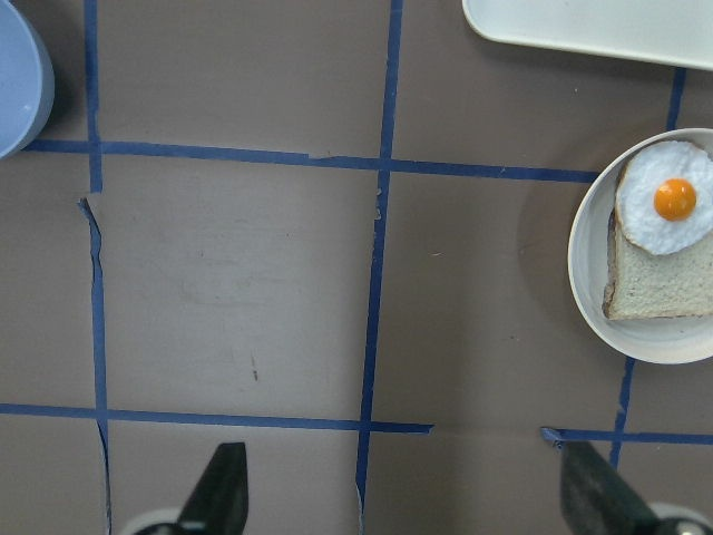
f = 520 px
fingertip centering move for the bread at (650, 284): 23.4 cm right and 1.2 cm up
